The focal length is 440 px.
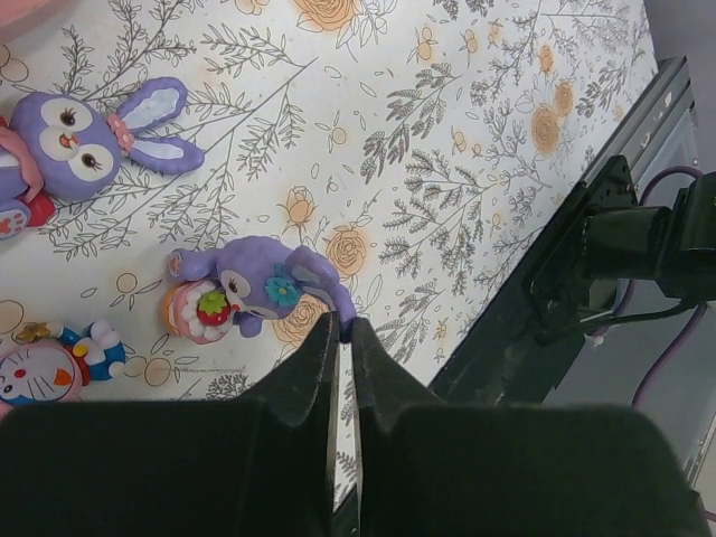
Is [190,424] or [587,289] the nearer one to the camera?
[190,424]

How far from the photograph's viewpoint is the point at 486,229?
1.054 ft

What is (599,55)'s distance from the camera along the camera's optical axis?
0.40 meters

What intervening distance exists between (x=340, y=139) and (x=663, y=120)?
0.45 meters

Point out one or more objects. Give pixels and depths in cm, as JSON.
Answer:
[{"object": "strawberry cake", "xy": [201, 314], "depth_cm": 17.7}, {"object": "blue-and-white cat figurine", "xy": [50, 363], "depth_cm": 15.1}, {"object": "purple long-eared rabbit figurine", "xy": [84, 134], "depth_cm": 14.8}]

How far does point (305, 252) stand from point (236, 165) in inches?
3.08

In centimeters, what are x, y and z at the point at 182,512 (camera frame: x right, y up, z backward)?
(-1.2, -1.7, -3.1)

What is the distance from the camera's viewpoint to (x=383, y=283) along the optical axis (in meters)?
0.27

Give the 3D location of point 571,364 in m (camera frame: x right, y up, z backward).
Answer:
(0.208, -0.086, -0.409)

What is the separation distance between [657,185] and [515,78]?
0.885 feet

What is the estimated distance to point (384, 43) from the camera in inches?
10.02

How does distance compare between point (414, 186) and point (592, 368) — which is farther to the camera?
point (592, 368)

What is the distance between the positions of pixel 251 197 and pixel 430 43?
0.523 ft

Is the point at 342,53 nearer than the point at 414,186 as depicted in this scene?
Yes

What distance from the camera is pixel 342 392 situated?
0.25m

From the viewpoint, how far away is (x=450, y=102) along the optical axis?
0.952ft

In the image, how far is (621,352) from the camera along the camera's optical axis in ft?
1.55

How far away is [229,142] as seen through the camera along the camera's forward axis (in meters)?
0.21
